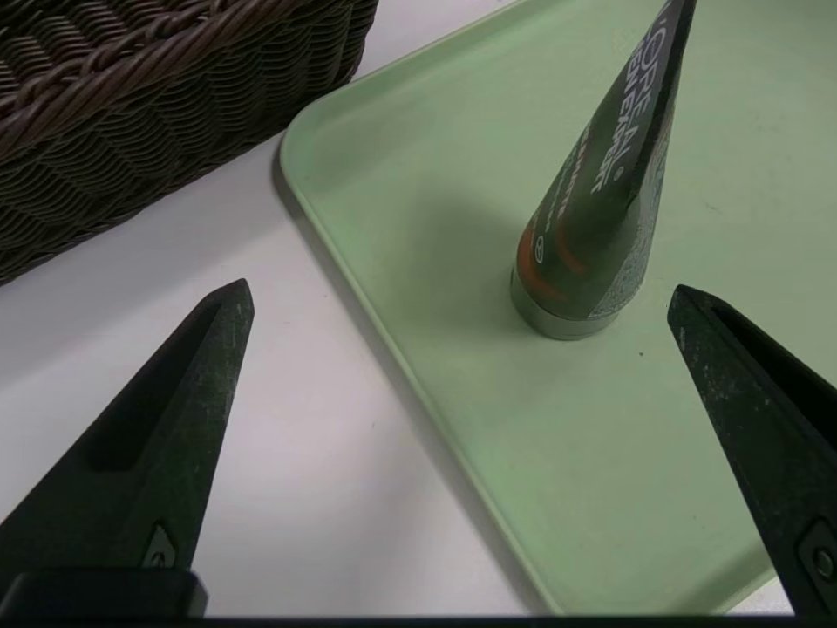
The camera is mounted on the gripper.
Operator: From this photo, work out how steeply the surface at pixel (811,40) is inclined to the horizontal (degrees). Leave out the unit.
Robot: 0
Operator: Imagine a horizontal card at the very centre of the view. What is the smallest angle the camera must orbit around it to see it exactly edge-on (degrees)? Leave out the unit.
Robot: 68
